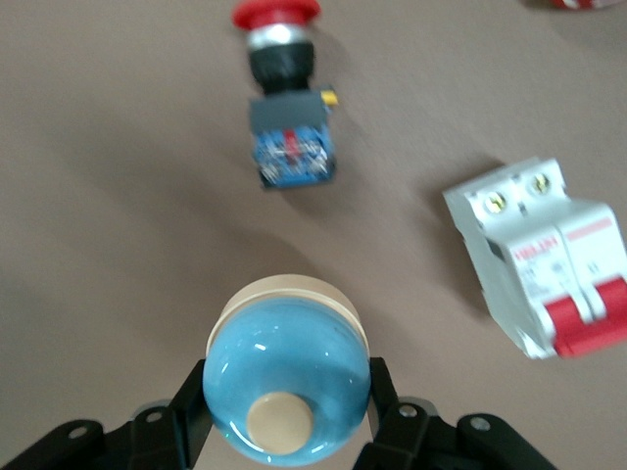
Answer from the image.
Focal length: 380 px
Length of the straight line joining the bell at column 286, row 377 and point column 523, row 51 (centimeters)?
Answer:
about 17.6 centimeters
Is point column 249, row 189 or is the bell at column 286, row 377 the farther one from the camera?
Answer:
point column 249, row 189
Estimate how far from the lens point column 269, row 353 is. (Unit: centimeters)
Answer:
about 11.7 centimeters
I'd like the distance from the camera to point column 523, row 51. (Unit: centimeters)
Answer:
about 17.4 centimeters
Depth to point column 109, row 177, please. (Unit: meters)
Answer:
about 0.198 meters
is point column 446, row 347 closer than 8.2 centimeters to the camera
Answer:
no
